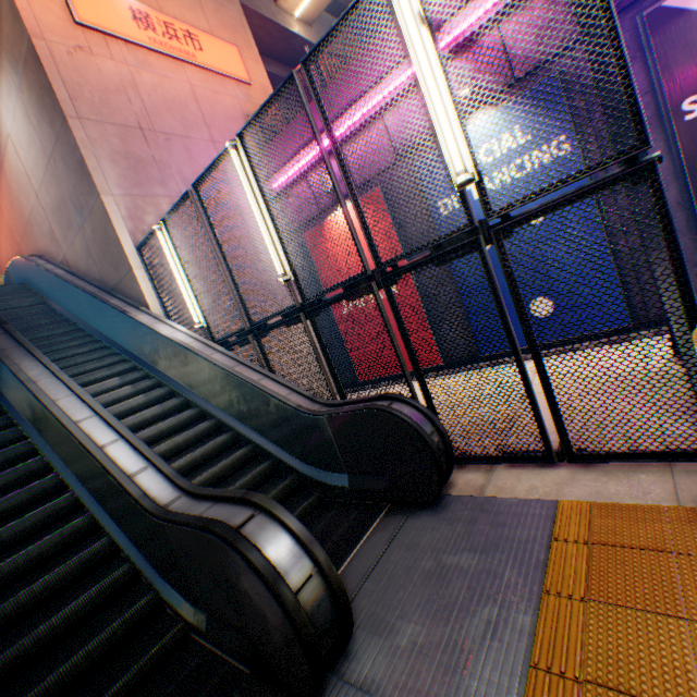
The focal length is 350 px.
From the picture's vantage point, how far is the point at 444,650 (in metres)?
2.20

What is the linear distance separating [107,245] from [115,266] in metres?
0.44

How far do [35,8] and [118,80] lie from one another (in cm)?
148

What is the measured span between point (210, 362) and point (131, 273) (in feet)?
10.7

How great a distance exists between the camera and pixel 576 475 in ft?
10.8

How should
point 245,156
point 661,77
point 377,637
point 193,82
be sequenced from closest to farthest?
point 377,637 < point 245,156 < point 661,77 < point 193,82

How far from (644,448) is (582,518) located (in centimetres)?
90

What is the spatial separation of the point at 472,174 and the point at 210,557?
3678mm

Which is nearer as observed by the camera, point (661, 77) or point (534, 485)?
point (534, 485)

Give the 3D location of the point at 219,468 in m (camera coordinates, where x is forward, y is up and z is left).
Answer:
(4.75, -1.64, 1.76)

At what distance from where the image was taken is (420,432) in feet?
11.4

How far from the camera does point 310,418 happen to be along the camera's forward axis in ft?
14.3

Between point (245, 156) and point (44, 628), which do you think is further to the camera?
point (245, 156)

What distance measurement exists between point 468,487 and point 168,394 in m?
5.12

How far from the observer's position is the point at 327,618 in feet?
7.18

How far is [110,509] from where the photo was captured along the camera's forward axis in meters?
3.58

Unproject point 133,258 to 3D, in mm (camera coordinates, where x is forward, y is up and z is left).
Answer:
(6883, 1774, 4248)

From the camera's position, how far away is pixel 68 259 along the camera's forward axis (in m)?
8.60

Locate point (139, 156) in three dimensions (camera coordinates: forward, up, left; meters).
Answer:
(7.45, 4.11, 4.46)

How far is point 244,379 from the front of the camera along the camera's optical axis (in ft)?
16.2

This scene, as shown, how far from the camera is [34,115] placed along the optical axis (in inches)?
288

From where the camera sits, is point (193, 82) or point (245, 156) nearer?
point (245, 156)

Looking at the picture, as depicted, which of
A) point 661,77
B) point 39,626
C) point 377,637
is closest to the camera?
point 377,637
